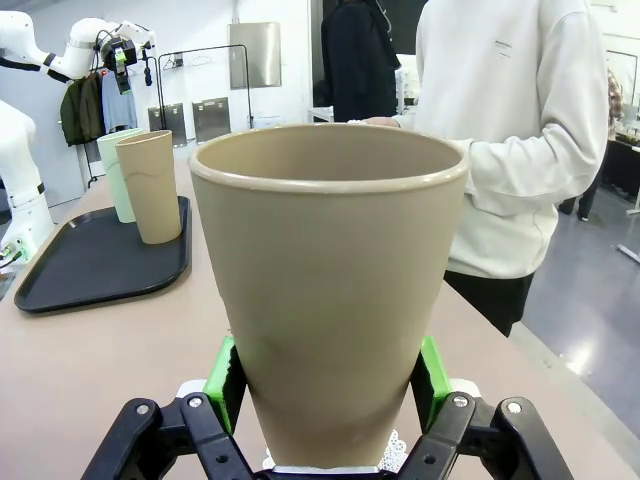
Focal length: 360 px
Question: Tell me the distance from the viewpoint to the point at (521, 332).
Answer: approximately 155.7 cm

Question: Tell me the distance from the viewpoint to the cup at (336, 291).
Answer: approximately 7.8 cm

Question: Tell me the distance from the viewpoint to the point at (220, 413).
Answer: approximately 10.3 cm

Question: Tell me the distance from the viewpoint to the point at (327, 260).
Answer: approximately 7.3 cm

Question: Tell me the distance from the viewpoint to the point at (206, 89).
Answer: approximately 369.6 cm

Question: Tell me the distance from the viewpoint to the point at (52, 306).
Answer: approximately 35.0 cm

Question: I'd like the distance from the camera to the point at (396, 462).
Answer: approximately 21.0 cm

